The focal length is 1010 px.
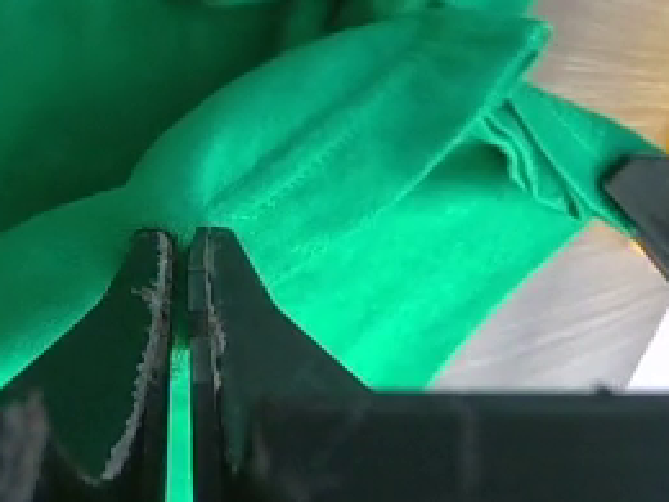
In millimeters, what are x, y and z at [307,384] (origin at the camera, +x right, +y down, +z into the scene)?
(-3, 11, 88)

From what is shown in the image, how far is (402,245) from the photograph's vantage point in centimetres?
28.0

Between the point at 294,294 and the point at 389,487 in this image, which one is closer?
the point at 389,487

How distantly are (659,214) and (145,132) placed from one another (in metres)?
0.146

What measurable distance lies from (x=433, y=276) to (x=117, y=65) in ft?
0.431

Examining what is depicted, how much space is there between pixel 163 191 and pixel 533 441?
13.8 centimetres

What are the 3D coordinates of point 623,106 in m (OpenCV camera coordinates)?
(0.128, -0.065, 0.462)

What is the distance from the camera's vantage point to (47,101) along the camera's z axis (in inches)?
7.32

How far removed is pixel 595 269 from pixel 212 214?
40.4 centimetres

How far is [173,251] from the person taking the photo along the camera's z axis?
0.129 m

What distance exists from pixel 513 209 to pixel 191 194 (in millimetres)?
138

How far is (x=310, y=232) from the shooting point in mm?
203

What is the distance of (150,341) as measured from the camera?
9.6 cm

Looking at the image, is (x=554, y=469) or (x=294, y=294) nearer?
(x=554, y=469)

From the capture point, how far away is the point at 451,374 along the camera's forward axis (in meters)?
0.453

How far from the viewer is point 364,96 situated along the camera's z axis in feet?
0.687

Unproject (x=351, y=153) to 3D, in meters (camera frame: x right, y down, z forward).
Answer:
(0.003, -0.020, 0.207)

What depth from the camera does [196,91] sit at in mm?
217

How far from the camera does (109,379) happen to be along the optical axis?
0.086 meters

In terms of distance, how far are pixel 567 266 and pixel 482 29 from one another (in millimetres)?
300
